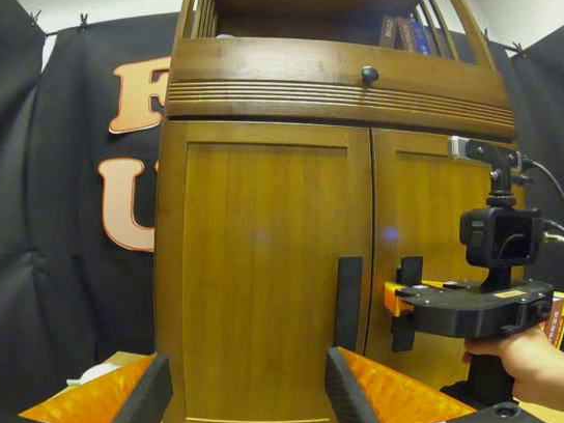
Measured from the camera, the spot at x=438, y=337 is 44.0 centimetres away.
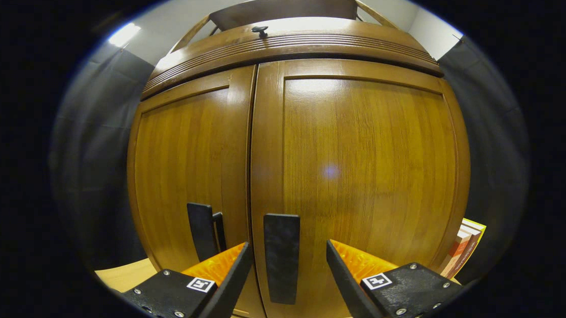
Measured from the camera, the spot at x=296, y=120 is 17.1 centimetres away.
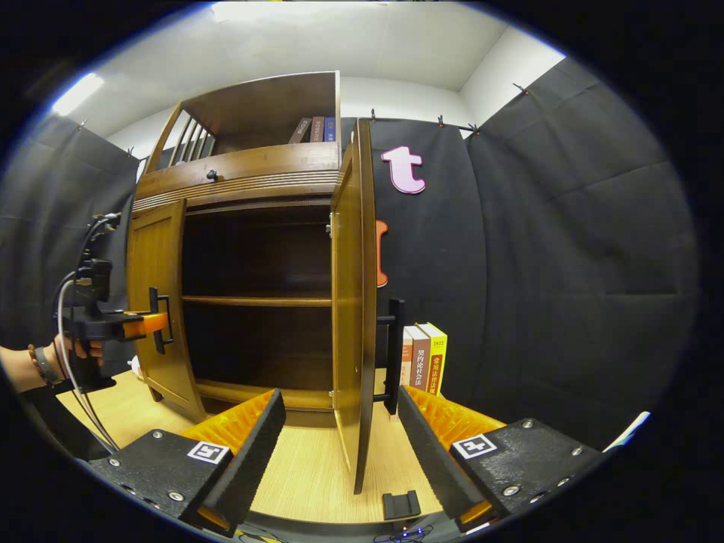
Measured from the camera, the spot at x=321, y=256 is 81.0 centimetres away.
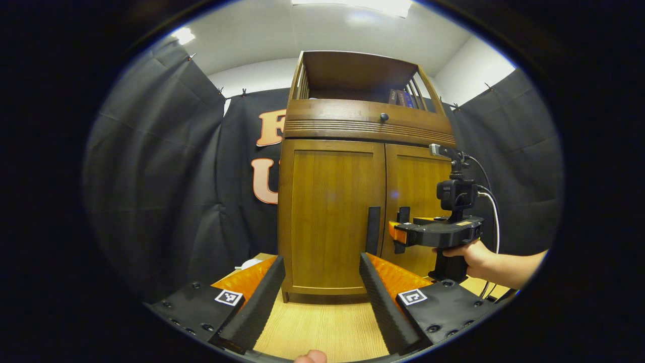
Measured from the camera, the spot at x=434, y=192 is 40.9 centimetres away.
